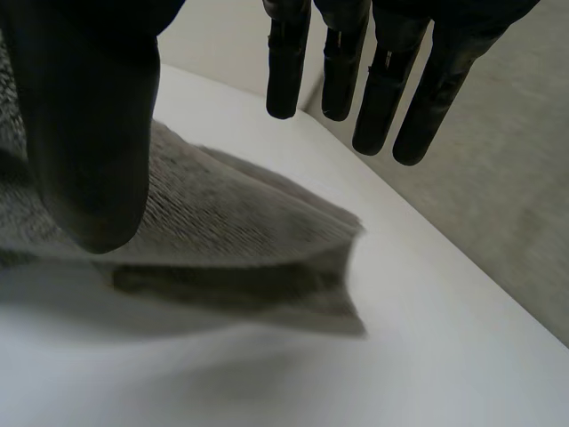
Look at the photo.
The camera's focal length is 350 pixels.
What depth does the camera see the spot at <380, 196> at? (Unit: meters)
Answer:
approximately 0.65 m
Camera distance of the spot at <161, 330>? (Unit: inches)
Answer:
approximately 8 in
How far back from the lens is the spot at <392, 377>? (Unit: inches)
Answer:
approximately 11 in
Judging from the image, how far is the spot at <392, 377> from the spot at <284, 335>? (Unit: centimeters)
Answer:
approximately 10 cm
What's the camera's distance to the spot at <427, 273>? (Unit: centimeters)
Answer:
approximately 47 cm
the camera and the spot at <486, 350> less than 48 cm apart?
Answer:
yes
